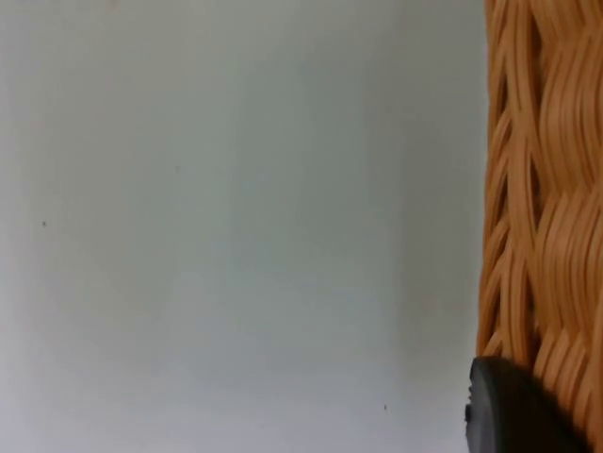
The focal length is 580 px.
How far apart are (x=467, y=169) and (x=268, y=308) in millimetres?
131

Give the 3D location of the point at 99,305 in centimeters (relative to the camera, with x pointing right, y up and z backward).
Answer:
(-8.6, -2.8, -24.3)

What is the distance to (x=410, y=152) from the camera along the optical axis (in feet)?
0.973

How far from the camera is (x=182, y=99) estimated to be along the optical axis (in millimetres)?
251

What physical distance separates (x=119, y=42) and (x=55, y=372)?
0.137 meters

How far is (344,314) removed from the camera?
288 millimetres

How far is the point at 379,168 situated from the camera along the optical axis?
29.0cm

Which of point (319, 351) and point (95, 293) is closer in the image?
point (95, 293)

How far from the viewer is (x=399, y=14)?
0.950ft

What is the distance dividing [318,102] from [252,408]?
5.81 inches

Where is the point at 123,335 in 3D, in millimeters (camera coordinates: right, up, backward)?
(-77, -42, -247)

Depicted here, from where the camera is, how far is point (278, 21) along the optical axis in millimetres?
266

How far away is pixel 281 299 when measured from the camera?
27.4cm

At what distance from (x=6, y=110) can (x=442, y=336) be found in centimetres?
23.1

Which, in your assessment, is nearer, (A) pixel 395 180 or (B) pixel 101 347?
(B) pixel 101 347

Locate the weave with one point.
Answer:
(542, 188)

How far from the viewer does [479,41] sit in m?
0.306
